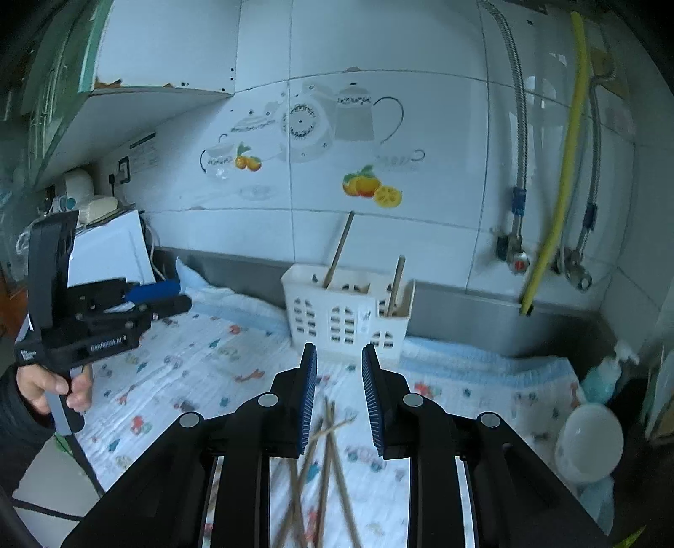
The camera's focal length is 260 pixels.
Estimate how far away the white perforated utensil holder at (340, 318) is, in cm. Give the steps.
Actual size ≈ 18.6 cm
Edges: (286, 307), (408, 322)
Size in pixels = √((408 - 286)² + (322 - 307)²) = 123 px
Depth = focal length · actual size / size in pixels = 260 · 18.6 / 123 = 39.3 cm
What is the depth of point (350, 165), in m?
0.390
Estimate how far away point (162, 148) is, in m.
0.484
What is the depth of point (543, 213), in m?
0.307
